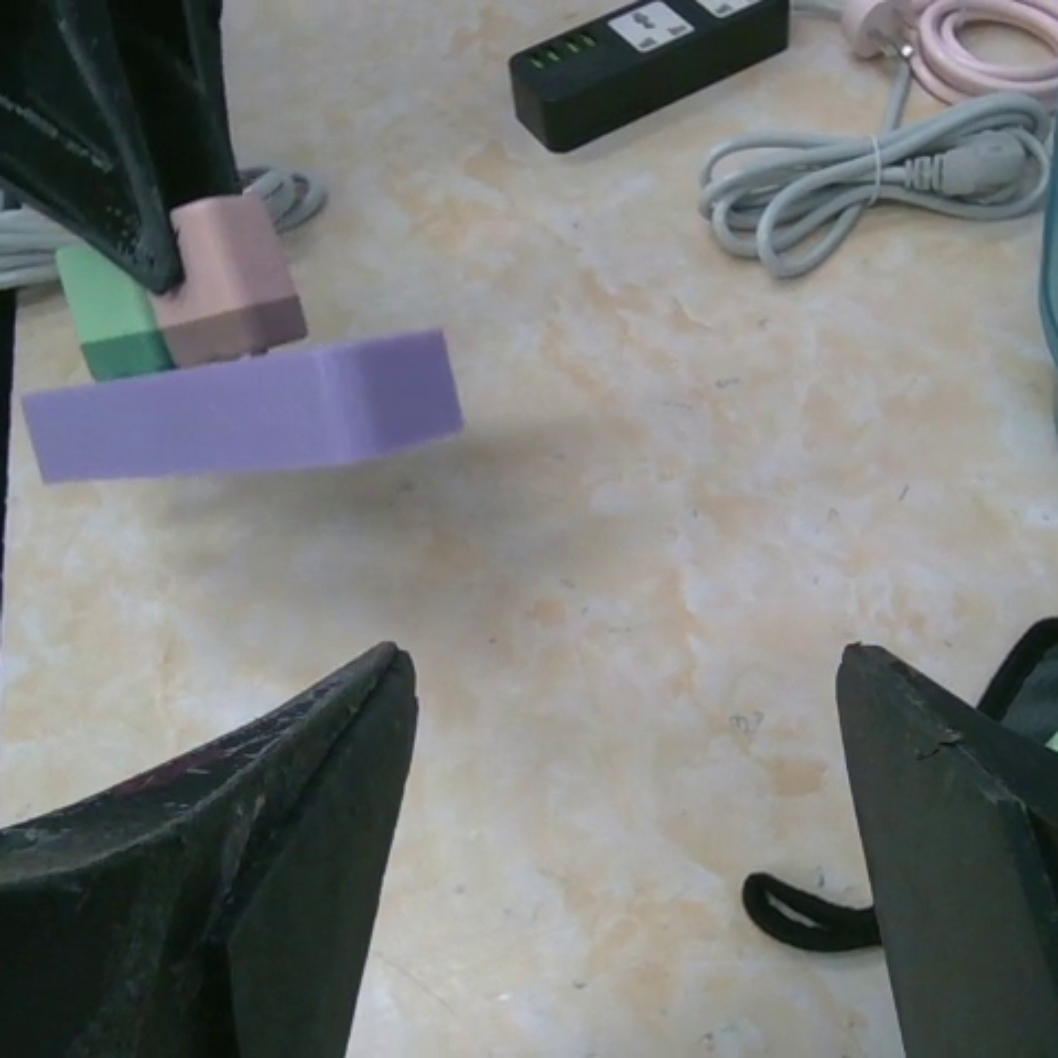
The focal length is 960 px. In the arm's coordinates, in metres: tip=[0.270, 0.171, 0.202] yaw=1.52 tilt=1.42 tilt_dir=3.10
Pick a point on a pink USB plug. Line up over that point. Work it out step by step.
Pink USB plug: at (232, 314)
Going straight down, the gripper lands at: (647, 904)
Error right in the picture ≈ -0.123 m
Error up in the picture ≈ 0.143 m
Picture right, in the arm's axes = (cos(yaw), sin(yaw)) = (cos(1.52), sin(1.52)) = (0.051, 0.999)
Picture up, in the arm's axes = (-sin(yaw), cos(yaw)) = (-0.999, 0.051)
Move = error right · picture right + error up · picture up = -0.123 · (0.051, 0.999) + 0.143 · (-0.999, 0.051) = (-0.149, -0.116) m
Goal = tip + move = (0.270, 0.171) + (-0.149, -0.116) = (0.121, 0.055) m
Length of the move = √((-0.149)² + (-0.116)²) = 0.189 m
Lined up to begin with (within 0.02 m)? 0.189 ≥ 0.02, so no
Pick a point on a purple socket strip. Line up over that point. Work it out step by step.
Purple socket strip: at (322, 406)
Going straight down, the gripper lands at: (647, 904)
Error right in the picture ≈ -0.082 m
Error up in the picture ≈ 0.095 m
Picture right, in the arm's axes = (cos(yaw), sin(yaw)) = (cos(1.52), sin(1.52)) = (0.051, 0.999)
Picture up, in the arm's axes = (-sin(yaw), cos(yaw)) = (-0.999, 0.051)
Move = error right · picture right + error up · picture up = -0.082 · (0.051, 0.999) + 0.095 · (-0.999, 0.051) = (-0.099, -0.077) m
Goal = tip + move = (0.270, 0.171) + (-0.099, -0.077) = (0.171, 0.094) m
Length of the move = √((-0.099)² + (-0.077)²) = 0.125 m
Lined up to begin with (within 0.02 m)? 0.125 ≥ 0.02, so no
